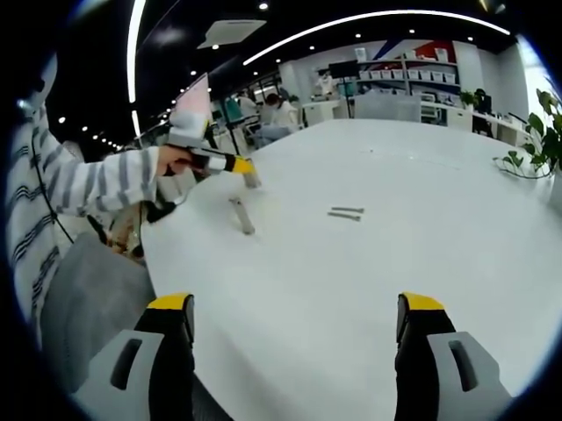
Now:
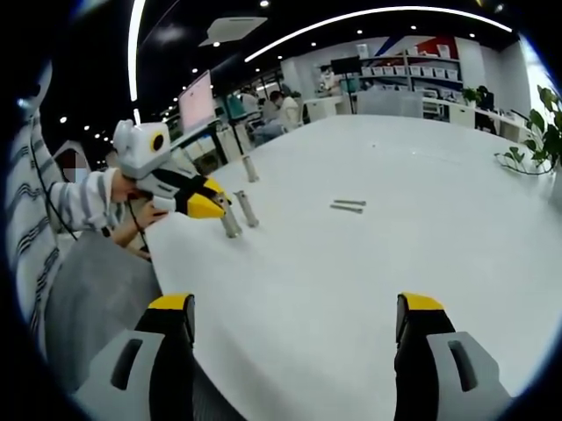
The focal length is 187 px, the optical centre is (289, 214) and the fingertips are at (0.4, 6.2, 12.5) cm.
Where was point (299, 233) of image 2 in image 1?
[296, 241]
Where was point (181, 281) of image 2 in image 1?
[176, 284]
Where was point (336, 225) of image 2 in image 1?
[334, 231]
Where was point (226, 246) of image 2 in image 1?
[222, 250]
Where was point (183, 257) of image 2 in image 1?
[178, 261]
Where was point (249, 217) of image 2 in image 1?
[245, 225]
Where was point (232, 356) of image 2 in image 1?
[230, 358]
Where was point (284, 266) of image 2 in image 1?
[281, 273]
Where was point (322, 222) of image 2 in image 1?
[320, 228]
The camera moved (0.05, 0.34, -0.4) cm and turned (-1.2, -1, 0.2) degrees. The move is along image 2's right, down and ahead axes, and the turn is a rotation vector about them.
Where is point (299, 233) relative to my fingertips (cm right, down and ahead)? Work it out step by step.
Same point in image 1: (296, 241)
Lens distortion: small
With the camera's turn undone = (296, 241) rotated by (1.2, 1, -0.2) degrees = (299, 237)
Parallax in y = 237 - 233 = 4 px, too small to triangulate
Depth by eye ≈ 26.3 cm
Right of the camera = (x - centre x) · depth / focal length = (299 - 289) · 26.3 / 187 = 1.4 cm
Down from the camera = (y - centre y) · depth / focal length = (233 - 214) · 26.3 / 187 = 2.7 cm
From the fingertips = (right, down, depth) - fingertips = (1.4, 2.7, 26.3) - (0.4, 6.2, 12.5) = (1.0, -3.5, 13.8) cm
Would the fingertips close on that exact spot? no
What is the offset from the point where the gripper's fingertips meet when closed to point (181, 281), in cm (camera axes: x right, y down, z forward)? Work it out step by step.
Same point in image 1: (176, 284)
Lens distortion: too large to triangulate
Depth by eye ≈ 23.6 cm
Right of the camera ≈ -16.5 cm
Down from the camera ≈ 10.2 cm
From the fingertips = (right, down, depth) - fingertips = (-16.5, 10.2, 23.6) - (0.4, 6.2, 12.5) = (-16.9, 4.0, 11.1) cm
Would the fingertips close on that exact spot? no
